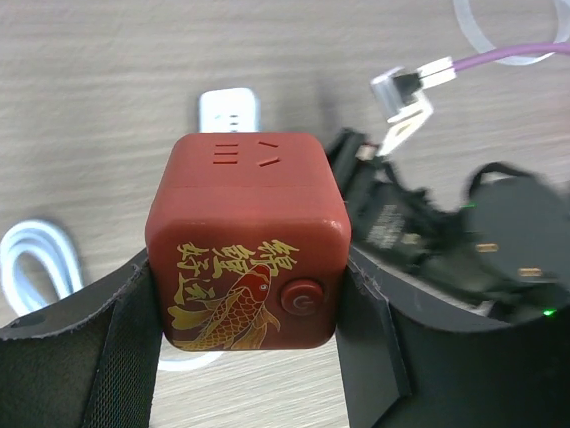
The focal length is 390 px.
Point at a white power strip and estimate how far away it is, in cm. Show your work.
Position in the image: (228, 111)
Opposite edges: (199, 110), (257, 110)
Apparent size = 257 - 199 = 58 px
Actual size ~ 5.2 cm
Distance from the camera = focal length * actual size / apparent size = 390 * 5.2 / 58 = 35.0 cm
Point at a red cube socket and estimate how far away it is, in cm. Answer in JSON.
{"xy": [248, 224], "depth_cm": 10.6}
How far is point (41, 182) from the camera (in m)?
0.314
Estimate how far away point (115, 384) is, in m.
0.086
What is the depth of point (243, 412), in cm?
35.1
